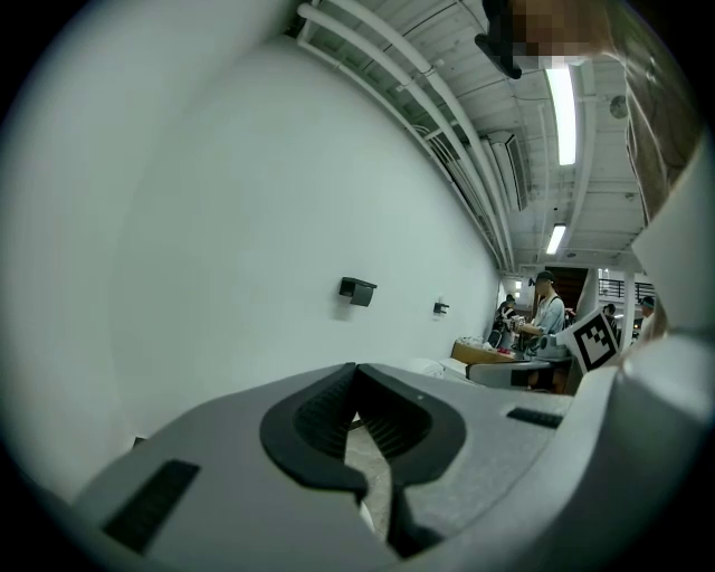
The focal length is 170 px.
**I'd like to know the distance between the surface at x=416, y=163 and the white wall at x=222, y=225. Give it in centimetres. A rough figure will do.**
158cm.

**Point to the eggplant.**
I'd need a view that shows the eggplant, and this one doesn't.

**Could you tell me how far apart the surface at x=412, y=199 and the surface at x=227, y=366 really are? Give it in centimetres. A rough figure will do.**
164cm.

